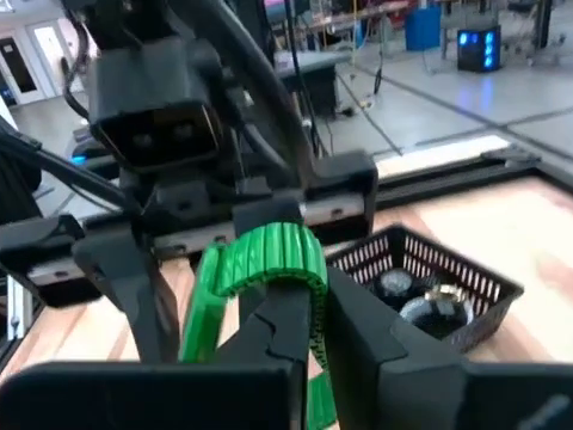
* **depth reading for pixel 63,264:** 19 cm
* **lens-to-pixel 496,41 distance:** 423 cm
* **relative depth pixel 26,114 wrt pixel 105,255:** 412 cm
